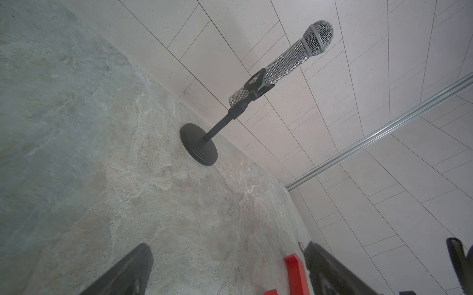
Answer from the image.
**Question:** How distant is the round-based stand seen at (202, 151) from the gripper fingertips (centimeters)?
**Answer:** 28.1

